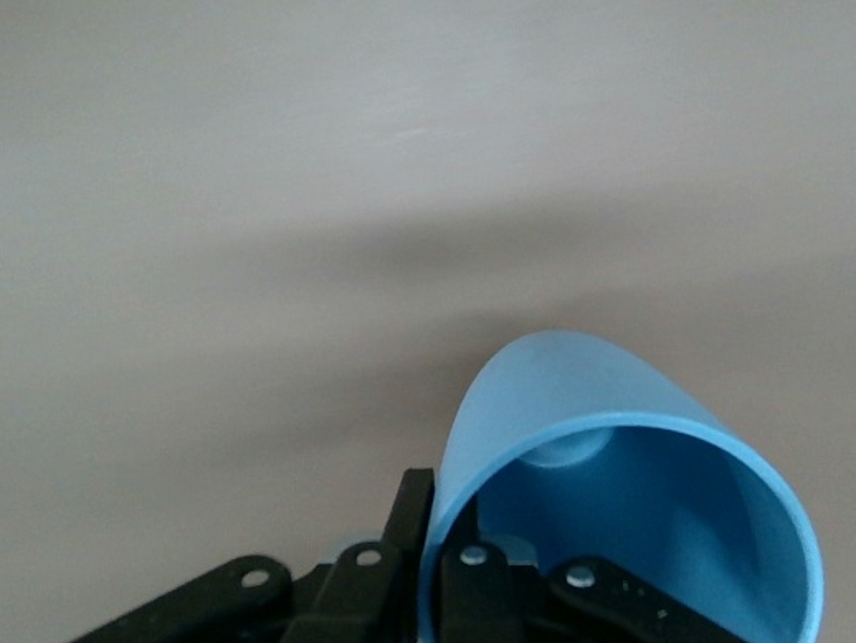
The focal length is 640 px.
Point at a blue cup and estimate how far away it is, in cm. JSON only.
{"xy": [584, 457], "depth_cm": 23.4}
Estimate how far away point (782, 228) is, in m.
0.32
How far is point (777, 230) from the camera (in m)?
0.32
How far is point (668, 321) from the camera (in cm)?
32.8
